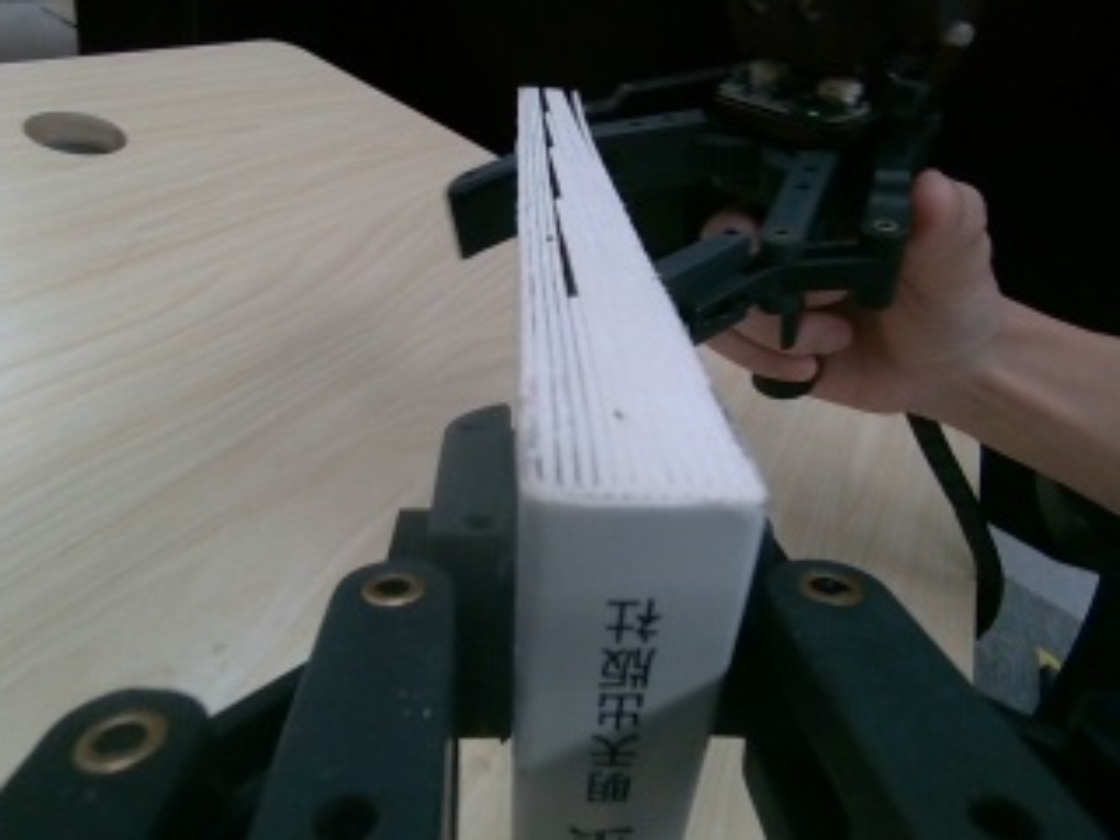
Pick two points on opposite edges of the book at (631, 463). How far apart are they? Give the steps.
Actual span ≈ 1.9 cm
Opposite edges: (521, 463), (752, 465)
Span in pixels = √((752 - 521)² + (465 - 463)²) = 231 px
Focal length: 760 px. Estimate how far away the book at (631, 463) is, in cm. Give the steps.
Depth = focal length · actual span / span in pixels = 760 · 1.9 / 231 = 6.3 cm
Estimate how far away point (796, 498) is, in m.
0.372
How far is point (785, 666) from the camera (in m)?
0.065
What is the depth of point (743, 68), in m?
0.239
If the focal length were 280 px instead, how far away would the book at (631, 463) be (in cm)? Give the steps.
Depth = focal length · actual span / span in pixels = 280 · 1.9 / 231 = 2.3 cm
